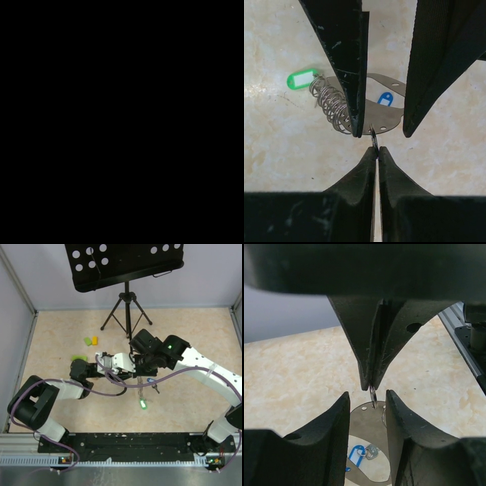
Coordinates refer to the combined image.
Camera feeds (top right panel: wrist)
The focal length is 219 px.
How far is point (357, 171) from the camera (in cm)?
10.0
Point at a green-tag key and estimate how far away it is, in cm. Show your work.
Location: (302, 79)
Edge pixels: (287, 83), (313, 76)
Span in pixels = √((313 − 287)² + (83 − 76)²) = 27 px
Physical span ≈ 3.8 cm
Depth = focal length × physical span ÷ span in pixels = 219 × 3.8 ÷ 27 = 30.8 cm
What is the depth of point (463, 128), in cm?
42.7
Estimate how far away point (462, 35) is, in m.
0.066
